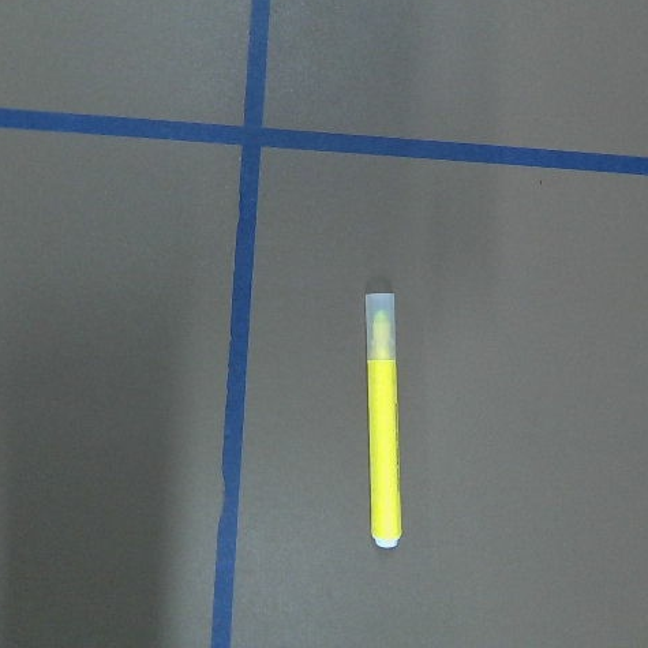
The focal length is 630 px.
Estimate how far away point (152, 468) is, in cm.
33.5
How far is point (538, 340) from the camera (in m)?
0.35
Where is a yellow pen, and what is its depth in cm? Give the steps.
Location: (385, 420)
Opposite edges: (380, 292), (386, 547)
Apparent size = sqrt((386 - 380)^2 + (547 - 292)^2) = 255 px
Real size: about 13.7 cm
Distance = focal length * real size / apparent size = 630 * 13.7 / 255 = 33.8 cm
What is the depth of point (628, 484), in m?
0.35
